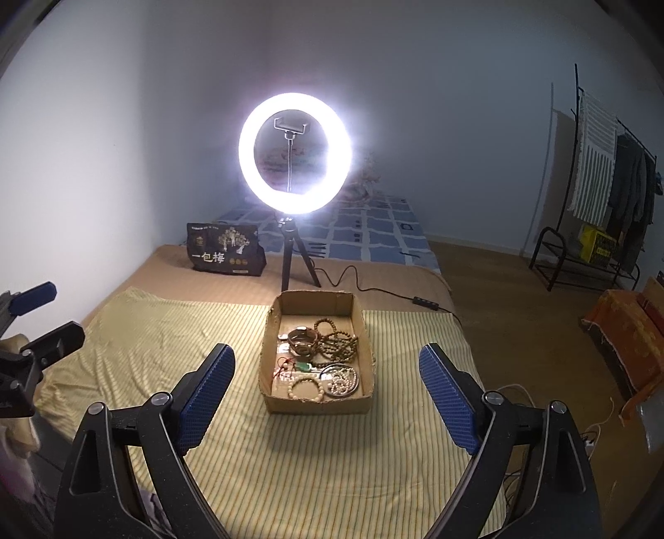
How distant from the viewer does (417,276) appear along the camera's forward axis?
738 millimetres

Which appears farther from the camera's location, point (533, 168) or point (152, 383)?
point (533, 168)

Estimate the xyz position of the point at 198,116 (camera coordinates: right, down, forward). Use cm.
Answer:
(-55.2, -68.4, 83.8)

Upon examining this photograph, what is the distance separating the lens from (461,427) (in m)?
0.068

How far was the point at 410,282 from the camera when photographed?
0.707 m

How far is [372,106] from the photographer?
4.603 feet

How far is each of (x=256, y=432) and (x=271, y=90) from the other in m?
1.902

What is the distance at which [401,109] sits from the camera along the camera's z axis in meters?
1.383

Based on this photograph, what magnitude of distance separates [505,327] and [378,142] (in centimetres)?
136.6

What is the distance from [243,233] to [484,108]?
1.788m

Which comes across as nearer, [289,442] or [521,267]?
[289,442]

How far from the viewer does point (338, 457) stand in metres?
0.298

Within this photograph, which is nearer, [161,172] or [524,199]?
[161,172]

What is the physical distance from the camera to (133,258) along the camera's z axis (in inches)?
26.59

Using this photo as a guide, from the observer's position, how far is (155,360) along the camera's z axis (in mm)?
414

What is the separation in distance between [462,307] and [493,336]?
24.0cm

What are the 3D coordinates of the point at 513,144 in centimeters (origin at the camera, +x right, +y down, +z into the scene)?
(137.5, -96.5, 131.2)

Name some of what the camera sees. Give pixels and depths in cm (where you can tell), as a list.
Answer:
- lit ring light [295, 154]
- dark printed bag [226, 249]: 67.5 cm
- pale bead bracelet [306, 390]
- clothes rack [576, 131]
- shallow cardboard box [270, 398]: 32.0 cm
- green pendant [305, 366]: 43.5 cm
